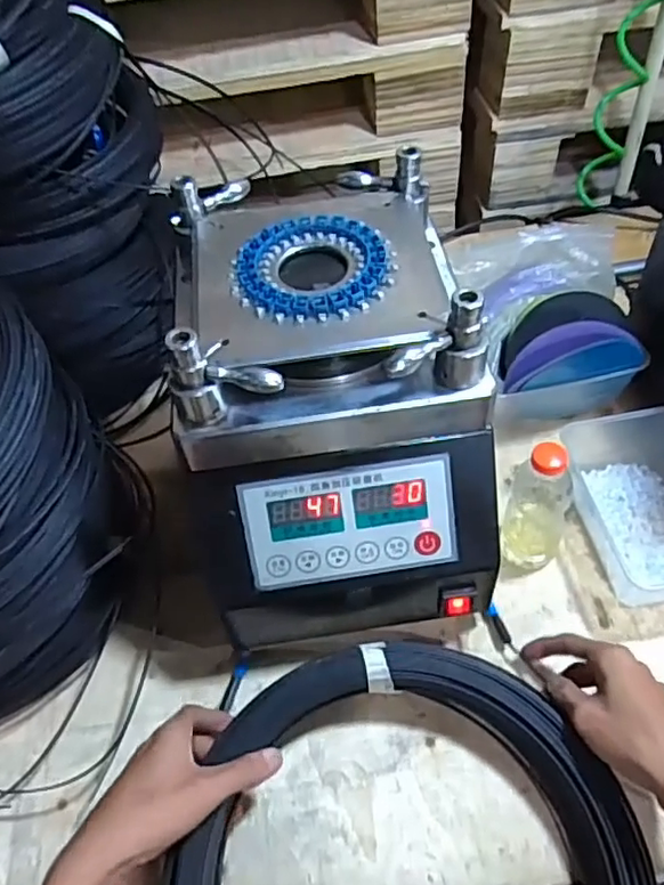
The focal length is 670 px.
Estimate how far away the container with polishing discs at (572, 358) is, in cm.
67.5
